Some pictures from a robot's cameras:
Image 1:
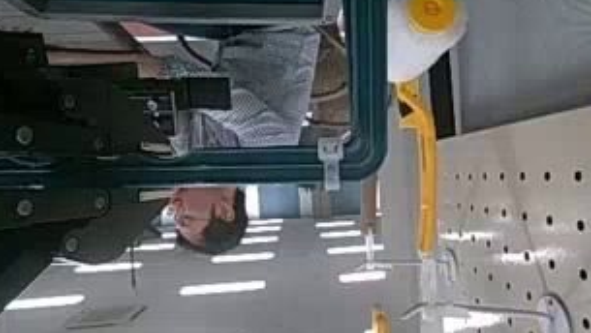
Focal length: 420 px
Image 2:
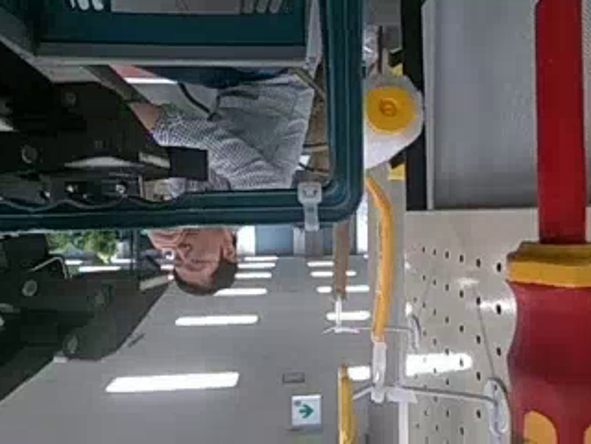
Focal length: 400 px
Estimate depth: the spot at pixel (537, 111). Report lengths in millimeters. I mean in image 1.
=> 312 mm
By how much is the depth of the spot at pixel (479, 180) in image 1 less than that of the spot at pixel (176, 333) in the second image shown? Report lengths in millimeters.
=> 3318 mm
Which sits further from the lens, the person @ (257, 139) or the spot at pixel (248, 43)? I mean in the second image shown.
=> the person @ (257, 139)
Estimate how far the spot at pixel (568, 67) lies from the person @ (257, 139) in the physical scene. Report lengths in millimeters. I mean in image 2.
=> 1212 mm
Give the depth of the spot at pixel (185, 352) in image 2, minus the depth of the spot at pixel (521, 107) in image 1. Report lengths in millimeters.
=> 3186 mm
